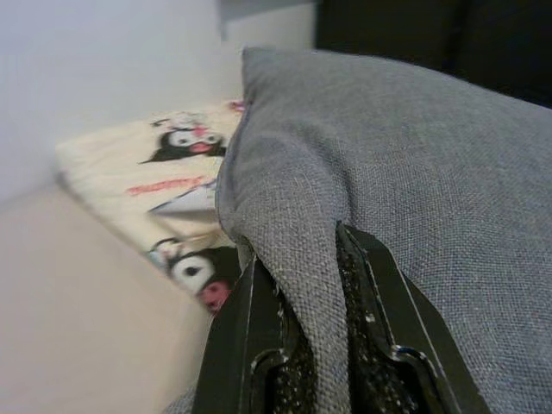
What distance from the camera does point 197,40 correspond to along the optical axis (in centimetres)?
92.8

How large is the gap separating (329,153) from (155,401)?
0.412 m

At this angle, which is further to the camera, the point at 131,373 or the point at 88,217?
the point at 88,217

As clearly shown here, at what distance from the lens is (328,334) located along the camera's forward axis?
2.58 inches

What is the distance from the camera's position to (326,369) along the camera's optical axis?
0.062 metres

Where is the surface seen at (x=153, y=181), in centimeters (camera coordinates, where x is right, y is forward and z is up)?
(-25.9, 73.3, 5.0)

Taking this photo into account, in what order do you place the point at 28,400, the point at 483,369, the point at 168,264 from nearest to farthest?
the point at 483,369, the point at 28,400, the point at 168,264

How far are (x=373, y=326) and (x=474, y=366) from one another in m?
0.036

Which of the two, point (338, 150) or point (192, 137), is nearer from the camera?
point (338, 150)

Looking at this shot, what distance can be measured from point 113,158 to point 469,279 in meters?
0.824

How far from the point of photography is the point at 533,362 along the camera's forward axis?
83 mm

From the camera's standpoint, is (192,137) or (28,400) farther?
(192,137)

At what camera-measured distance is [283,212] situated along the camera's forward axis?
0.291ft

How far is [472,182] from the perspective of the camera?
11.9 centimetres

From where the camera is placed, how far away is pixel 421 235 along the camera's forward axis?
0.344 feet

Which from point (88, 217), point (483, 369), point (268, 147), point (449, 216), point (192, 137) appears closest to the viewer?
point (483, 369)

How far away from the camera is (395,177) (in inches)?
4.74

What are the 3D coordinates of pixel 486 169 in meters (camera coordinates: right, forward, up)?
(0.073, 0.123, 0.013)

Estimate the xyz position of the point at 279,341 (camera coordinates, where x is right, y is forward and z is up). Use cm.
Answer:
(0.0, 6.0, -2.3)

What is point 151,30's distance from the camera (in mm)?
830

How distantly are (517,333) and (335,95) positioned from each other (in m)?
0.130

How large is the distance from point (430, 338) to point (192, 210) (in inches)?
24.05

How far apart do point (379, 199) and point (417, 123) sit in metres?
0.050
